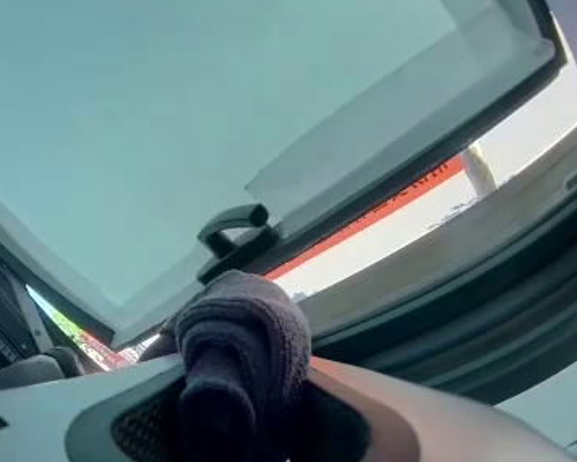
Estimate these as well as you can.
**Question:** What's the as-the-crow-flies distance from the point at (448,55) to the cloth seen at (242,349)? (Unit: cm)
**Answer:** Around 28.2 cm

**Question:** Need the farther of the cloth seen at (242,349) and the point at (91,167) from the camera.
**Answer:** The point at (91,167)

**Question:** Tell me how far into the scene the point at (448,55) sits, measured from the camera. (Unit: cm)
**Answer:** Around 18.5 cm

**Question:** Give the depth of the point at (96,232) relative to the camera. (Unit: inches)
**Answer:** Around 11.8 in

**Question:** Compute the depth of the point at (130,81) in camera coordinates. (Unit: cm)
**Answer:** Around 19.8 cm

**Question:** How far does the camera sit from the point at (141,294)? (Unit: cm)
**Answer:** Around 36.3 cm

